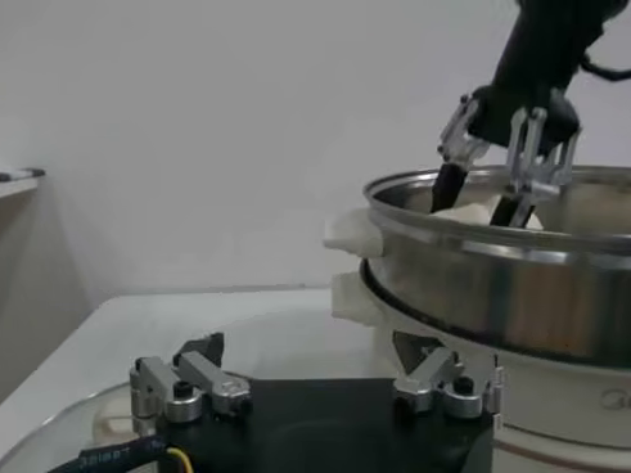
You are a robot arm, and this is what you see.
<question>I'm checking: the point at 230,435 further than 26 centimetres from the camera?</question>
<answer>No.</answer>
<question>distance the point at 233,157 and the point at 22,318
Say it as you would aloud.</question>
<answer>Forty-eight centimetres.</answer>
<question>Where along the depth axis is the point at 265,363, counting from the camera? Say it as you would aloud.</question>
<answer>Fifty-one centimetres.</answer>
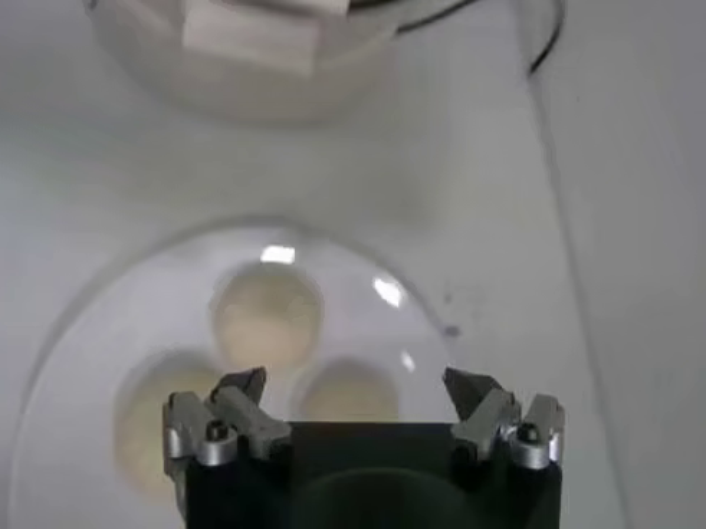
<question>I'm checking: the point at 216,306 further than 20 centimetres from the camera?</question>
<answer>Yes.</answer>
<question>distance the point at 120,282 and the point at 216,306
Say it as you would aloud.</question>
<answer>Seven centimetres.</answer>
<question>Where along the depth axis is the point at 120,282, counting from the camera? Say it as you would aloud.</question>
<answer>Thirty-two centimetres.</answer>
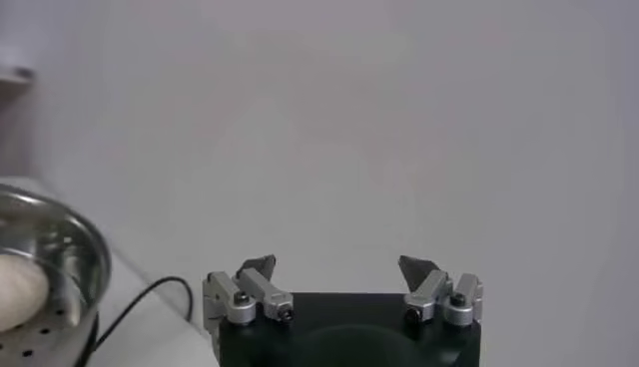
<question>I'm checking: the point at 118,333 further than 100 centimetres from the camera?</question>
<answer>No.</answer>
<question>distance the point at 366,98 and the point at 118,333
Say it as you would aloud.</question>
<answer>Forty-nine centimetres.</answer>
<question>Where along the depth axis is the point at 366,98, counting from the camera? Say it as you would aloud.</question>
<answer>Forty centimetres.</answer>
